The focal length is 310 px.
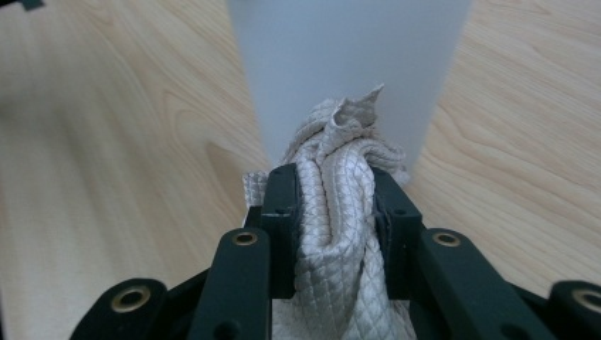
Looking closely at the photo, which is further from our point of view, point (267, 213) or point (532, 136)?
point (532, 136)

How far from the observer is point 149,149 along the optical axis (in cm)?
20.1

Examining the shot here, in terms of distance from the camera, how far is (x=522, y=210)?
0.503 ft

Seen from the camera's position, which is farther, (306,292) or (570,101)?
(570,101)

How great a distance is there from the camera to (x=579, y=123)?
7.11 inches

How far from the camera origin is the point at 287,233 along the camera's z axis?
76 millimetres

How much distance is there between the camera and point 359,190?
91mm

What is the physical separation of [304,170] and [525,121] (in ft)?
0.532

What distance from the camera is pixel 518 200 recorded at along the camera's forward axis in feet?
0.514

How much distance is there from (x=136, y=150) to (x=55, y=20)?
0.241 metres

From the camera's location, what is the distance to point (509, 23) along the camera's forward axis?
0.801ft

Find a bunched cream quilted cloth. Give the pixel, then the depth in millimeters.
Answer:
(338, 213), 85 millimeters

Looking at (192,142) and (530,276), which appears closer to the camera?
(530,276)

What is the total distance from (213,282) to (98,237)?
0.476ft

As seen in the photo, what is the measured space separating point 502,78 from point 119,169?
261mm

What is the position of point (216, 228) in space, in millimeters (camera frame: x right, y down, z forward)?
(-44, 31, 163)

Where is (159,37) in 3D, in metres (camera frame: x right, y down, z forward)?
(-0.129, -0.123, 0.282)

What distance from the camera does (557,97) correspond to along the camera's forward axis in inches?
7.65
